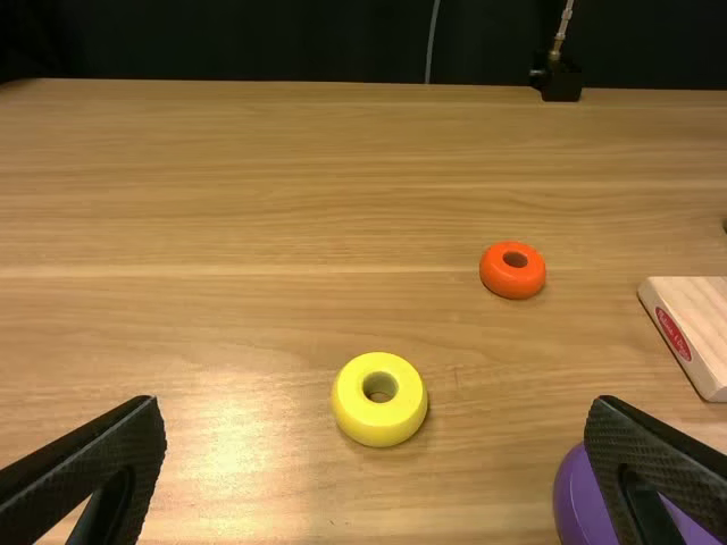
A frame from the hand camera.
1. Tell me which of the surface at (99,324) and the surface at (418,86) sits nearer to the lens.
surface at (99,324)
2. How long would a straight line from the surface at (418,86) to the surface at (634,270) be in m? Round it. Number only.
0.37
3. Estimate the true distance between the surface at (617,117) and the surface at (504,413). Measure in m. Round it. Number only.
0.44
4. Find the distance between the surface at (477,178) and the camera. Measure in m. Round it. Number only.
0.41
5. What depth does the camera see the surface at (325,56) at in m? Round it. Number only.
0.56
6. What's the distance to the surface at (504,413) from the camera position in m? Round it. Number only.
0.23
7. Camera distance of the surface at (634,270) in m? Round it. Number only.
0.32
